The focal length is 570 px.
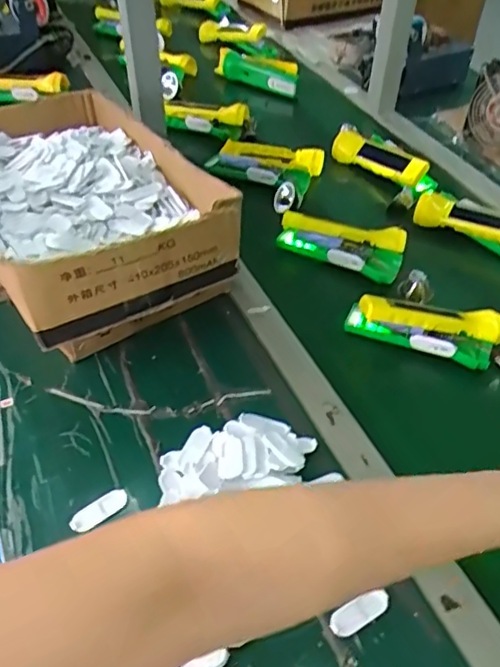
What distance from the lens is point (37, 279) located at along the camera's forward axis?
0.464 meters

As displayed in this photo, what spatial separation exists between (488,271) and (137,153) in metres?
0.525

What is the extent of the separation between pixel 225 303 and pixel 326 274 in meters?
0.168

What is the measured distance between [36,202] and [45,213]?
0.039 m

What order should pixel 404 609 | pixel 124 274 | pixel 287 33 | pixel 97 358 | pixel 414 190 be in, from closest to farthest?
pixel 404 609
pixel 124 274
pixel 97 358
pixel 414 190
pixel 287 33

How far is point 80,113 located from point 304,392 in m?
0.652

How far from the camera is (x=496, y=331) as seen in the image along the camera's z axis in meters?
0.650

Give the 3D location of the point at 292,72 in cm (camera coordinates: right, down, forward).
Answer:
(10.3, -62.4, 139.2)

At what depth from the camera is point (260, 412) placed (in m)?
0.588

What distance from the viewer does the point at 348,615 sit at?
1.398ft

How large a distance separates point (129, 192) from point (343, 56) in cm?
105.9

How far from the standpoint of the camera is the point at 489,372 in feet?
2.157

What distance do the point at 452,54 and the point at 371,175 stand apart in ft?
1.702

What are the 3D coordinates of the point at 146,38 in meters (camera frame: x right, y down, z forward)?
(-0.176, -0.500, 1.001)

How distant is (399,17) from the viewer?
1124mm

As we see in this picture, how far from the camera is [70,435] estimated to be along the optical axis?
0.560 meters

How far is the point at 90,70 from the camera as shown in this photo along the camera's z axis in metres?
1.809

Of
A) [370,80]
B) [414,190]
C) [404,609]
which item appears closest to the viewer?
[404,609]

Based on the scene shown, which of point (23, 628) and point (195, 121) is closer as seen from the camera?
point (23, 628)

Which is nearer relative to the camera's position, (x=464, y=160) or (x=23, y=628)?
(x=23, y=628)

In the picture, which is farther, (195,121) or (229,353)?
(195,121)

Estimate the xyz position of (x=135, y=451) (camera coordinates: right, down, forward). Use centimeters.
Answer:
(-10.9, 11.3, 54.0)

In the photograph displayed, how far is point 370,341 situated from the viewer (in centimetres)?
68.8
